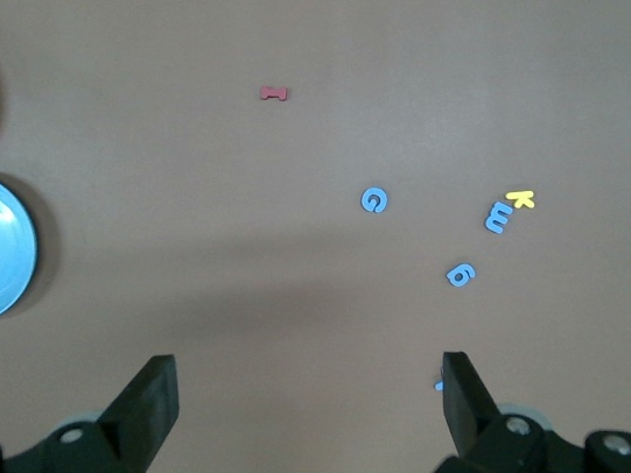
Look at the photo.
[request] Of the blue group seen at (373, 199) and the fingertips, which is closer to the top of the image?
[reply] the blue group seen at (373, 199)
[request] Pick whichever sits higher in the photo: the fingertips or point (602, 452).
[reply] the fingertips
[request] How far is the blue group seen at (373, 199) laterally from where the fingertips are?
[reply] 0.056 m right
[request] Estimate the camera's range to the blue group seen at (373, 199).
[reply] 0.578 m
